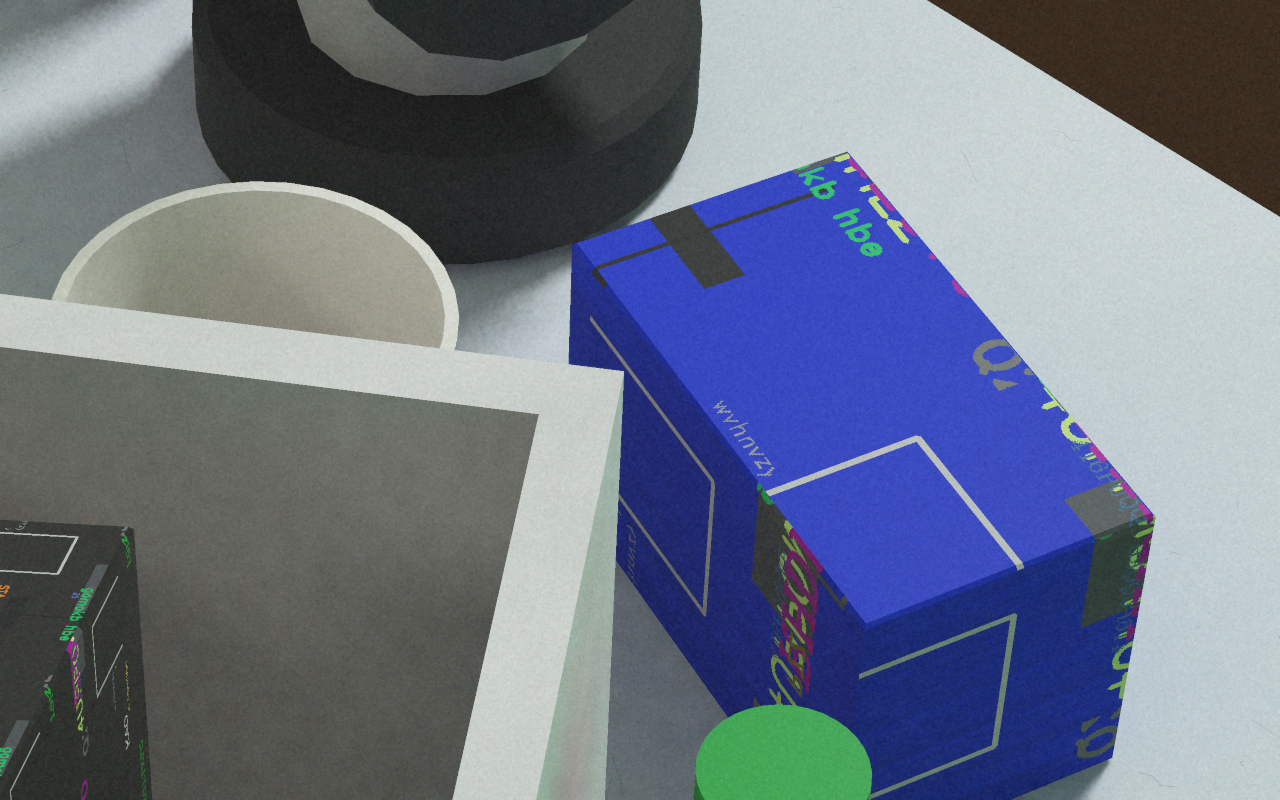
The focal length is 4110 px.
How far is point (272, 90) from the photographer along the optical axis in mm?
1004

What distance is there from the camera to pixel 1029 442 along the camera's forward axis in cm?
86.6

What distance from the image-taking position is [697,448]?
0.877m

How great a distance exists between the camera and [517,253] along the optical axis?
1.009m

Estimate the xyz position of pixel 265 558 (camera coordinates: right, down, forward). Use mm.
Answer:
(-71, 30, 777)

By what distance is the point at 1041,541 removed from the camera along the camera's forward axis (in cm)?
84.5

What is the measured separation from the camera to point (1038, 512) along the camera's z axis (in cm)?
85.1

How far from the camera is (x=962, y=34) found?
1083 mm

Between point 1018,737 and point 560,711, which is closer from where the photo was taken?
point 560,711

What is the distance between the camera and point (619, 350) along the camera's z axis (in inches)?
35.42

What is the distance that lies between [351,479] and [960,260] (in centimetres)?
29.9

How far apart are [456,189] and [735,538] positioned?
0.156 m

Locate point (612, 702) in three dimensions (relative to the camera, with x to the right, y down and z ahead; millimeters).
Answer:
(-6, 67, 915)

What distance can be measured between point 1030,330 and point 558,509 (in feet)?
0.999

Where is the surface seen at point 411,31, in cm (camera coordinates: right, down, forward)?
(-5.3, -8.6, 95.6)

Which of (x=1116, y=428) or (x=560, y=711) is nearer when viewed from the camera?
(x=560, y=711)

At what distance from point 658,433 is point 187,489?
0.156 m

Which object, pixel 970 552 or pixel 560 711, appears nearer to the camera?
pixel 560 711

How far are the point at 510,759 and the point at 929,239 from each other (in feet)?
1.215

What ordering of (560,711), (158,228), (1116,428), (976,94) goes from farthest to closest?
(976,94) → (1116,428) → (158,228) → (560,711)

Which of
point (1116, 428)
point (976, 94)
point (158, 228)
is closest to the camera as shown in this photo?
point (158, 228)

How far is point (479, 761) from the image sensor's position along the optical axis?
68.1 cm

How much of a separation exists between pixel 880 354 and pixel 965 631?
7.0cm
